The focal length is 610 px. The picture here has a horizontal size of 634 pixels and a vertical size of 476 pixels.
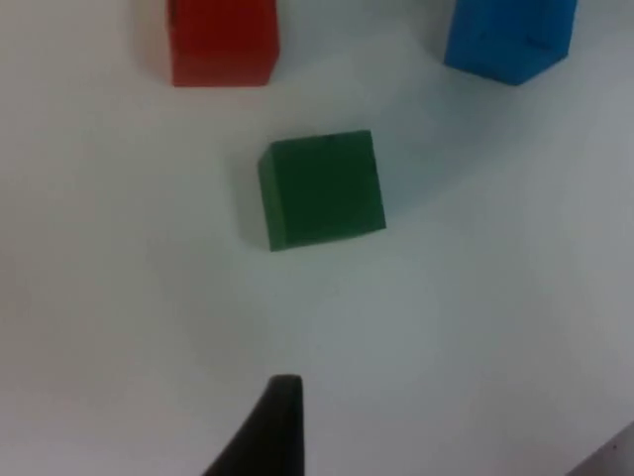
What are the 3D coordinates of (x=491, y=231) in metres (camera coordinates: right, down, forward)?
(0.099, -0.010, 0.354)

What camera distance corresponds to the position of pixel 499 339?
349 mm

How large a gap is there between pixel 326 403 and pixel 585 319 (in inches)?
6.45

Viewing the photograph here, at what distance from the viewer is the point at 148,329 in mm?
305

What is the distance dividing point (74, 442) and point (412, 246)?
0.200 meters

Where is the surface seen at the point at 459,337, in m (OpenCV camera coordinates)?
(0.078, 0.050, 0.343)

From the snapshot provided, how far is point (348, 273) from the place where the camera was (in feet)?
1.089

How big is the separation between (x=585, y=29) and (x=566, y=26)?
7.4 cm

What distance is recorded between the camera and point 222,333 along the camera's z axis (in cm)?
31.3

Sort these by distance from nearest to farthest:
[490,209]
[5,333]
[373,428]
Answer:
[5,333] → [373,428] → [490,209]

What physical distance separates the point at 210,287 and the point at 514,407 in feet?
0.604

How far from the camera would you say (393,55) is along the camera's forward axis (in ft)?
1.150

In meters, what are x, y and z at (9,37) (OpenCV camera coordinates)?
(-0.154, -0.105, 0.303)

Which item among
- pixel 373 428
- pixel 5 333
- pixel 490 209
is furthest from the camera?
pixel 490 209

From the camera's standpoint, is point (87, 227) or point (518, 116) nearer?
point (87, 227)

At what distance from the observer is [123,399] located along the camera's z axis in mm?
300

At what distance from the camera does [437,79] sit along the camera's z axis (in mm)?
355

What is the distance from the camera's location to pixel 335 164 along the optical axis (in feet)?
0.939

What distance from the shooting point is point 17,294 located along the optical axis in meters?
0.293

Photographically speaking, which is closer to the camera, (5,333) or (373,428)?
(5,333)

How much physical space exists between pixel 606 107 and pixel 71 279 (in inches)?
12.83

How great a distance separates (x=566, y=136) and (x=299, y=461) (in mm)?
331
